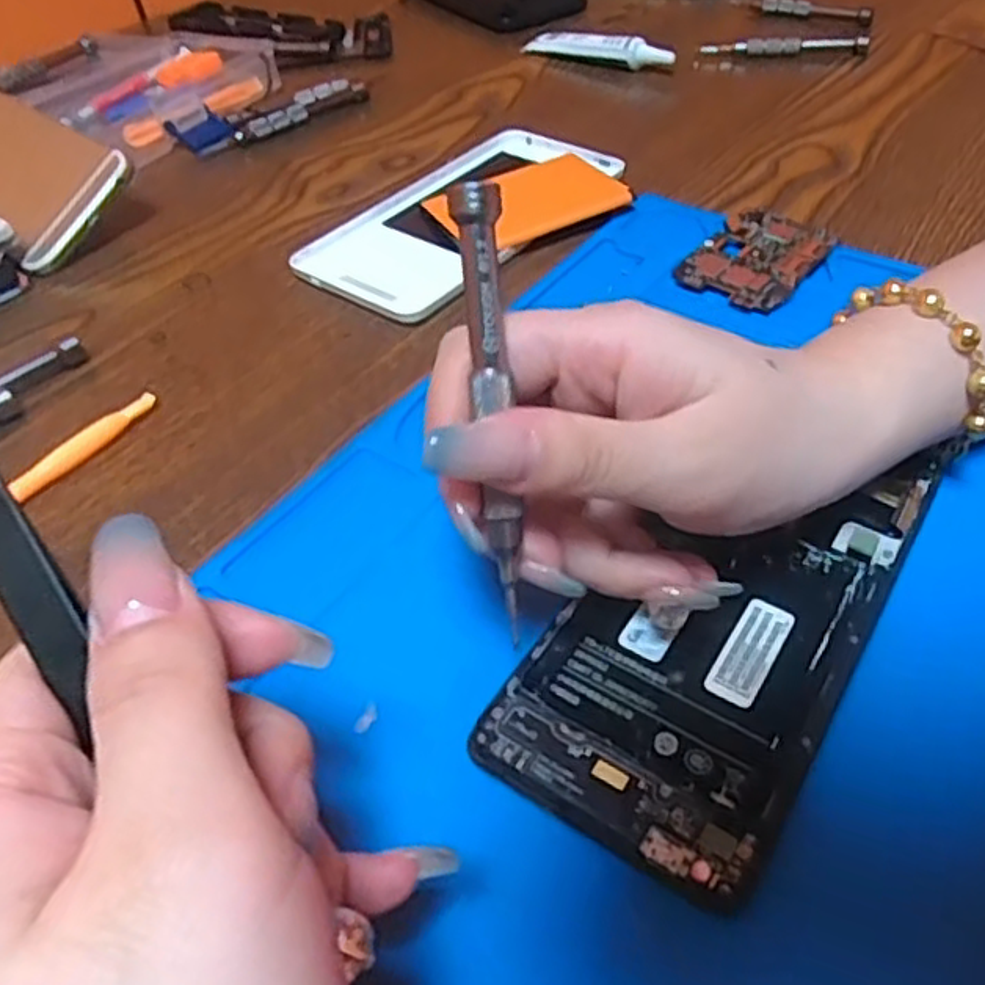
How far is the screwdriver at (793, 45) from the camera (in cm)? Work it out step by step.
Edge pixels: (697, 50), (869, 45)
Physical size across the view: about 10.9 cm
Size in the image = sqrt((869 - 697)^2 + (50 - 45)^2) = 172 px
Focal length: about 900 px
Distance from the camera = focal length * physical size / size in the image = 900 * 10.9 / 172 = 57.0 cm
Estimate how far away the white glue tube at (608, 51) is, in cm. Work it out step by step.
Edge pixels: (535, 37), (675, 61)
Physical size across the view: about 8.9 cm
Size in the image = sqrt((675 - 535)^2 + (61 - 37)^2) = 142 px
Distance from the camera = focal length * physical size / size in the image = 900 * 8.9 / 142 = 56.4 cm
